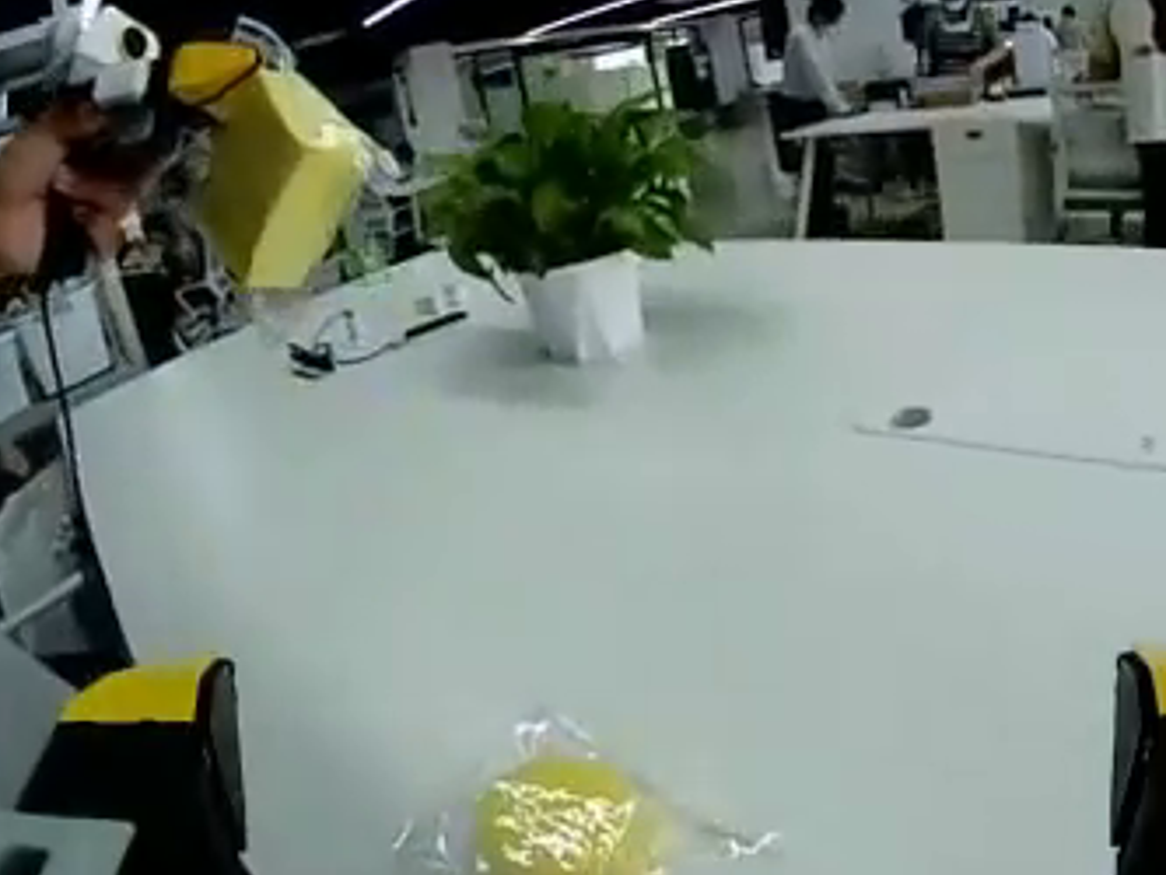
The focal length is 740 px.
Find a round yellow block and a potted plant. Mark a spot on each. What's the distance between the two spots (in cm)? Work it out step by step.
Round yellow block: at (568, 831), depth ≈ 26.2 cm
Potted plant: at (575, 197), depth ≈ 84.5 cm
Difference in the image plane ≈ 38.5 cm
Depth difference = 84.5 − 26.2 = 58.3 cm
Total distance = √(difference in the image plane² + depth difference²) = √(38.5² + 58.3²) = 69.9 cm
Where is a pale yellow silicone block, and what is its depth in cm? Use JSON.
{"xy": [288, 173], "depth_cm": 28.1}
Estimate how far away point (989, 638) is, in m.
0.371
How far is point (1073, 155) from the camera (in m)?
2.849
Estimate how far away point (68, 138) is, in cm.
29.7
